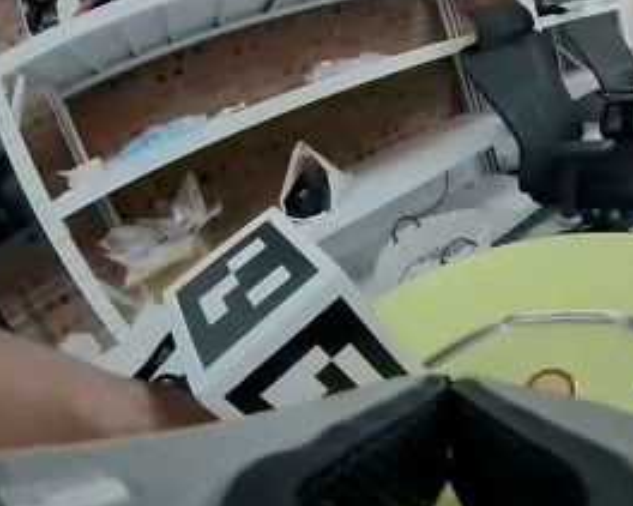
Q: Report the depth value at point (x=622, y=82).
A: Around 1.17 m.
Q: Need to know the nearer one: point (x=559, y=231) or point (x=495, y=178).
A: Point (x=559, y=231).
Q: Is the camera closer to point (x=533, y=248) than to point (x=281, y=51)? Write 1 for yes and 0 for no.
A: 1
Q: Which one is deeper in the image, point (x=416, y=229) or point (x=389, y=217)?
A: Point (x=389, y=217).
Q: how far away is point (x=416, y=229) from point (x=533, y=248)
A: Around 0.98 m.
